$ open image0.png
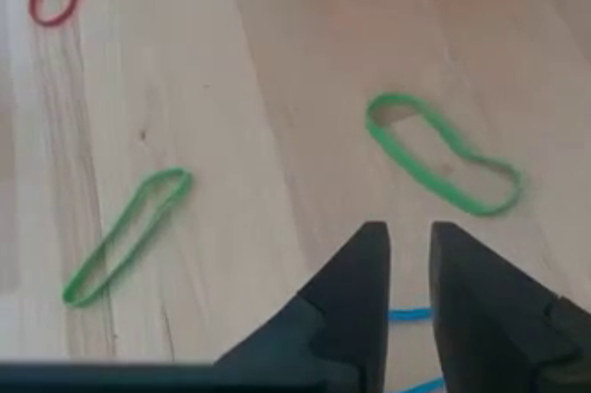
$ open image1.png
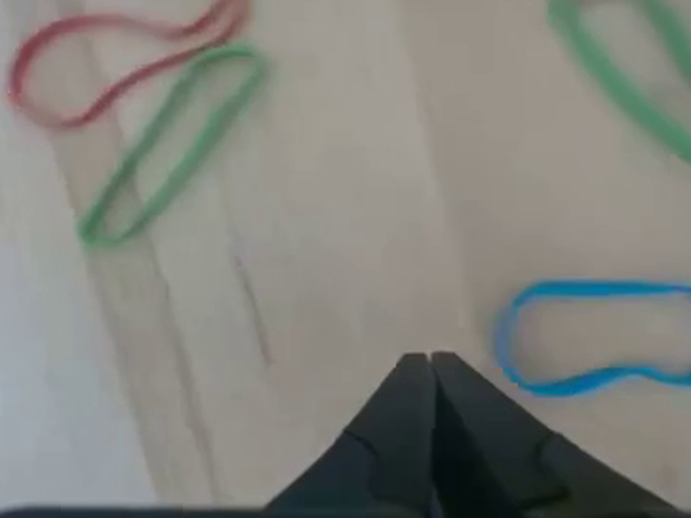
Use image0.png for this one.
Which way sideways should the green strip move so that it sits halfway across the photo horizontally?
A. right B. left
B
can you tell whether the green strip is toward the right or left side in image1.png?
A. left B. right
A
